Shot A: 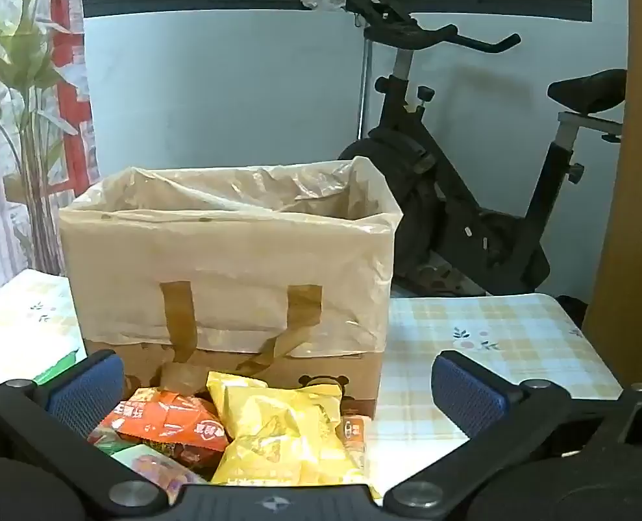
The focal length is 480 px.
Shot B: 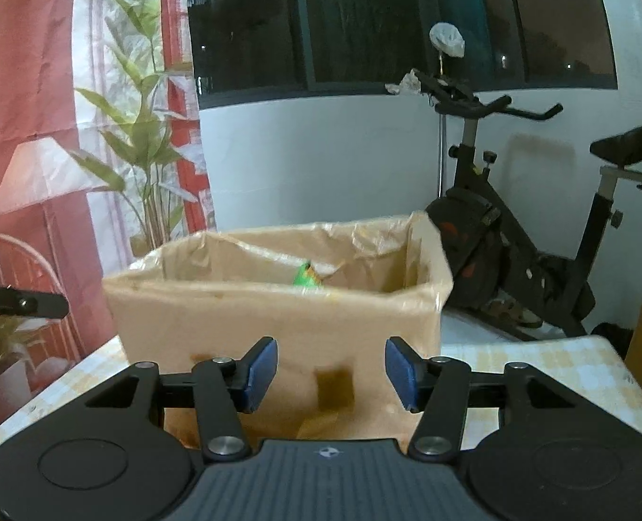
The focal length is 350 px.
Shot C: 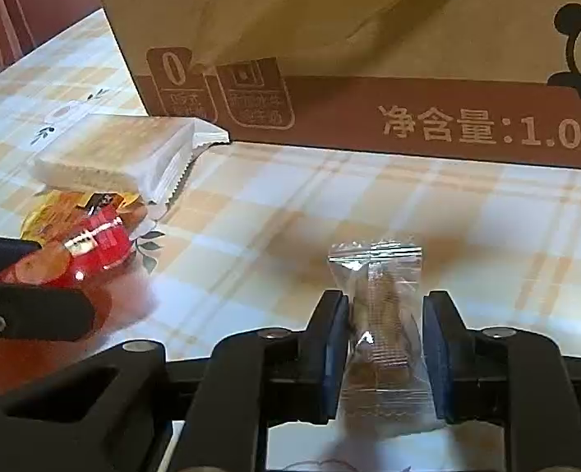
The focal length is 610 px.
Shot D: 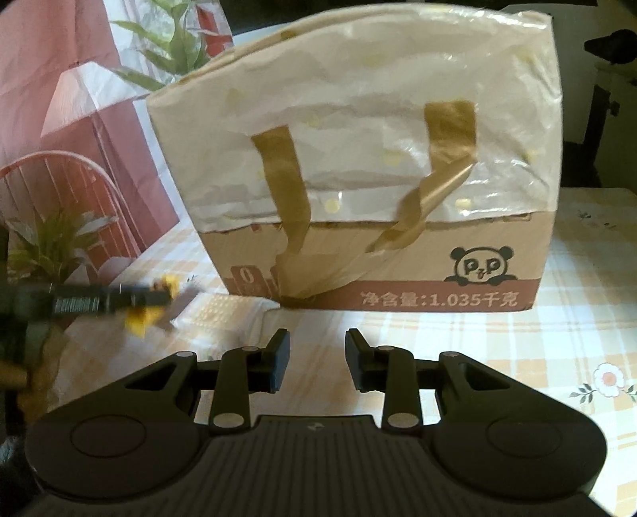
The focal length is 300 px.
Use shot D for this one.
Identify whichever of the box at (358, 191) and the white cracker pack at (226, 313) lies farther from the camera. the white cracker pack
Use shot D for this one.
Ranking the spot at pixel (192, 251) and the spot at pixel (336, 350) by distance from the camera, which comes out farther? the spot at pixel (192, 251)
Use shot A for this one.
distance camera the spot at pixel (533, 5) roughly 1.29 meters
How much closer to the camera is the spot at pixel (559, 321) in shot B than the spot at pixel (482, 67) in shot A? 0.47 meters
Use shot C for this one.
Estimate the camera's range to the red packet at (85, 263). roughly 0.21 meters
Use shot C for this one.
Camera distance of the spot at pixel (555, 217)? roughly 0.19 meters
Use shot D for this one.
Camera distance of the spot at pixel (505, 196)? roughly 0.15 meters
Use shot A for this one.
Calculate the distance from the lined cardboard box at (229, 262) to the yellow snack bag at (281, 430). roughly 0.14 meters
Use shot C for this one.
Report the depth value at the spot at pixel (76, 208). roughly 0.26 meters
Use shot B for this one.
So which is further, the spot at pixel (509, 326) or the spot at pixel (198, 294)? the spot at pixel (509, 326)
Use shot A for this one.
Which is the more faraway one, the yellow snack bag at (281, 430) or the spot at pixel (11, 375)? the spot at pixel (11, 375)
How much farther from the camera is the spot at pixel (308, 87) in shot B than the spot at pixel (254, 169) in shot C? 1.09 meters
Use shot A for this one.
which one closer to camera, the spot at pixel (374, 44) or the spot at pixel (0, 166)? the spot at pixel (0, 166)
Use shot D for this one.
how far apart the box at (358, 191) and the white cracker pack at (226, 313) roughly 0.17 meters
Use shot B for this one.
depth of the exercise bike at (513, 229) roughly 1.09 meters
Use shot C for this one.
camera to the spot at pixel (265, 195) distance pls roughly 0.25 meters
